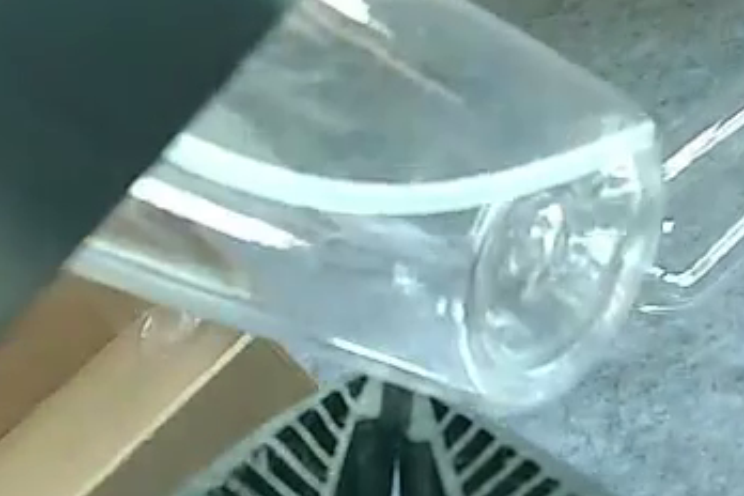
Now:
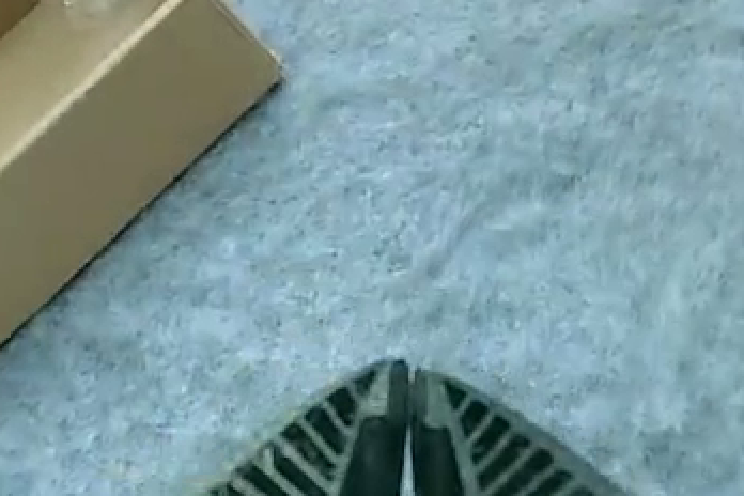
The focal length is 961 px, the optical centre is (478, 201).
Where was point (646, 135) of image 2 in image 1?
[658, 469]
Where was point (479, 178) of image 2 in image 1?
out of view
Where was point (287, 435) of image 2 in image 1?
on the gripper
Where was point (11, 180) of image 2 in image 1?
out of view
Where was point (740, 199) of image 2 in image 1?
out of view
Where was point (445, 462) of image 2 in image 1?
on the gripper
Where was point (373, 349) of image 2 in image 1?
out of view
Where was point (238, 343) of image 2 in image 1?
out of view
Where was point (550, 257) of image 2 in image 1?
out of view
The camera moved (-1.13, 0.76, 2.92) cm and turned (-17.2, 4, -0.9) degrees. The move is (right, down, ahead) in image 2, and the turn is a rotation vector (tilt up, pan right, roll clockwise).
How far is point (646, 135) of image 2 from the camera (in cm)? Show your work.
In image 1: (658, 469)
Lens distortion: small
Corrected for the turn = (658, 469) rotated by (17.2, -4, 0.9) degrees = (582, 175)
Disparity in x = 582 - 646 = -64 px
Pixels from centre = 582 - 478 = 104 px
Depth = (focal length * move right - pixels from centre * move ahead) / disparity = (961 * (-1.13) - 104 * 2.92) / (-64) = (-1085.93 - 303.68) / (-64) = -1389.61 / (-64) = 21.7 cm
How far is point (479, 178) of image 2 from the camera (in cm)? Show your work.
In image 1: out of view, so can't triangulate
Depth by eye: about 22.6 cm
